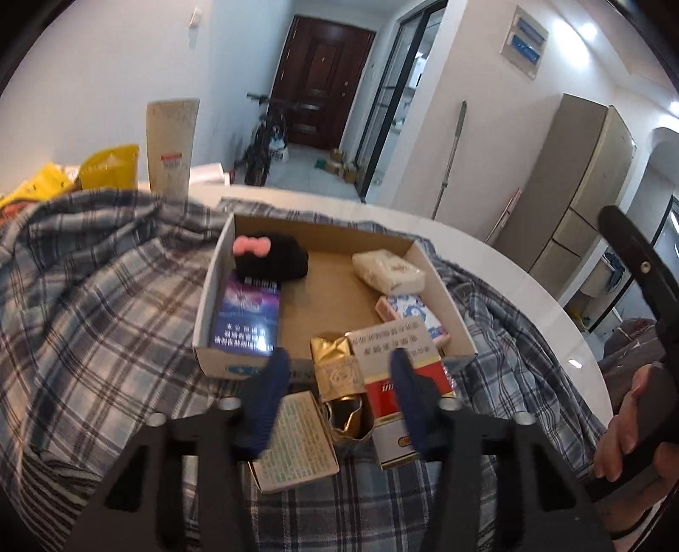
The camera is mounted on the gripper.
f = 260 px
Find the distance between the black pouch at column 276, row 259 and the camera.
Around 22.7 cm.
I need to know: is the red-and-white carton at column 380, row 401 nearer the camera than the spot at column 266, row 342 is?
Yes
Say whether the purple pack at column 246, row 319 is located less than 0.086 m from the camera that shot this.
No
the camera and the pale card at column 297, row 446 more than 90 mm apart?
Yes
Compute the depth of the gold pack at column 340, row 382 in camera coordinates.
11.3 cm.
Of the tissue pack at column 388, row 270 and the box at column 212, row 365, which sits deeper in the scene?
The tissue pack is further away.
